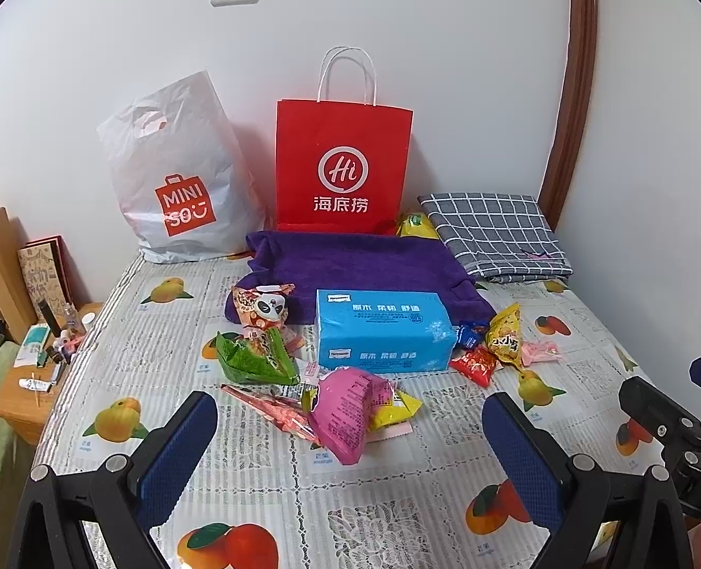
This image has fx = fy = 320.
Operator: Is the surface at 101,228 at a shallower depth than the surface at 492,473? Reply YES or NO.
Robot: NO
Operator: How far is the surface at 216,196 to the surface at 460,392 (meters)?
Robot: The distance is about 0.453 m.
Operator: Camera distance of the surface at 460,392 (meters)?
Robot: 0.342 m, roughly.
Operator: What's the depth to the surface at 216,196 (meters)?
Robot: About 0.470 m.
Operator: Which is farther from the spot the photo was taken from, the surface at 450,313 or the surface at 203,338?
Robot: I'd go with the surface at 450,313.
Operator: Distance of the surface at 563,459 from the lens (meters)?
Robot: Approximately 0.062 m.
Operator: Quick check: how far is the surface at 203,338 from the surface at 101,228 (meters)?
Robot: That's roughly 0.484 m.
